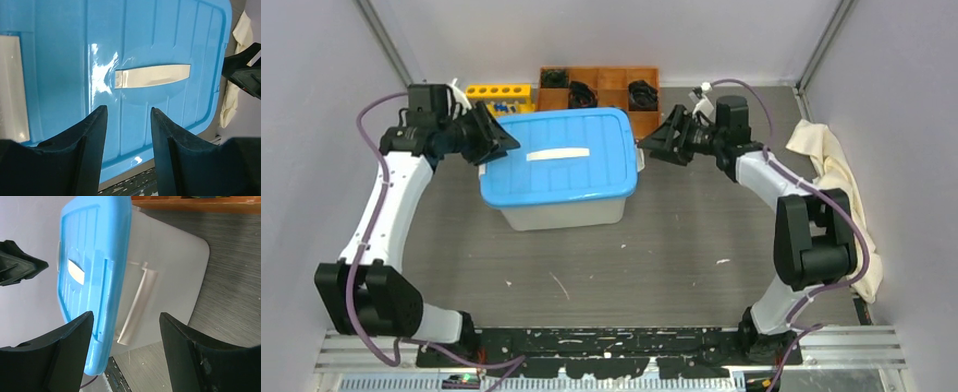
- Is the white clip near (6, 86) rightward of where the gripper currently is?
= No.
